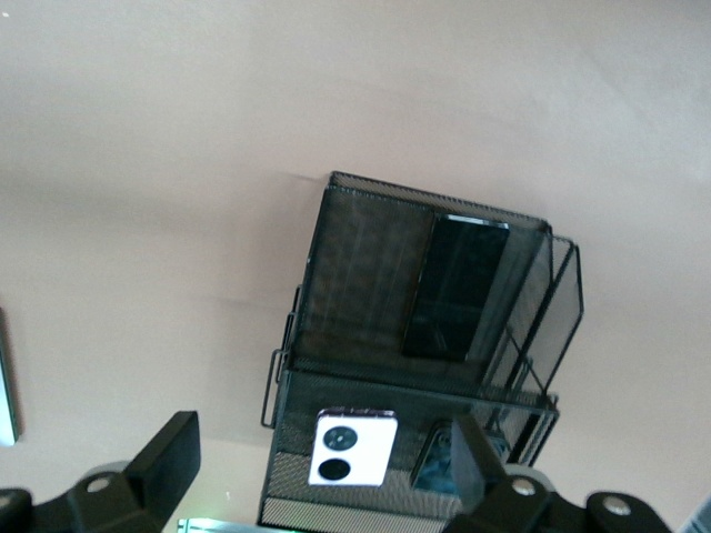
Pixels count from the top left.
the lilac phone at (353,448) distance from viewpoint	39.5 cm
lens-to-folded phone at (436,460) distance	42.3 cm
depth reading for the point at (166,159)	43.3 cm
depth to the point at (186,34)	39.0 cm
camera range to the point at (590,349)	53.8 cm
the slab at (456,287) range from camera	46.6 cm
viewer distance to the point at (327,419)	38.0 cm
camera proximity the point at (664,514) vs the point at (323,19)	The point at (323,19)
